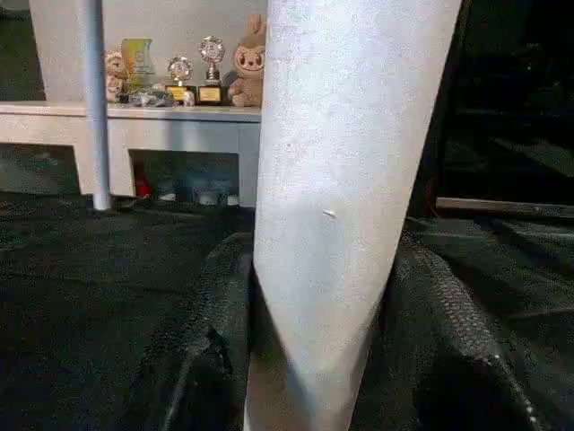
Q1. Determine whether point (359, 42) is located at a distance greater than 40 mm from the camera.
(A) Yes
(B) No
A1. A

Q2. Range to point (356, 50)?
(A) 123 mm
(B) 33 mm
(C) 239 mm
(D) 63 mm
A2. D

